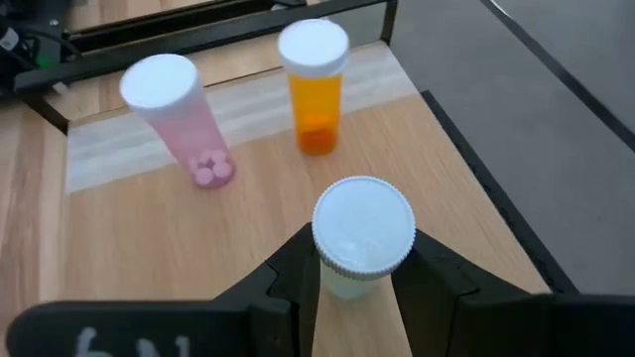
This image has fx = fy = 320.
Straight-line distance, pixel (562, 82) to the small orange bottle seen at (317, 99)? 1.750 meters
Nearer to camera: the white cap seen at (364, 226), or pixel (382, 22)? the white cap seen at (364, 226)
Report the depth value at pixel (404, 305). 0.089 meters
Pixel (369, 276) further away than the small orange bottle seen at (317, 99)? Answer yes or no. no
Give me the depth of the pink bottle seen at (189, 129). 0.123 meters
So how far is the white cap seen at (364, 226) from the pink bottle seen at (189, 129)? 0.079 meters
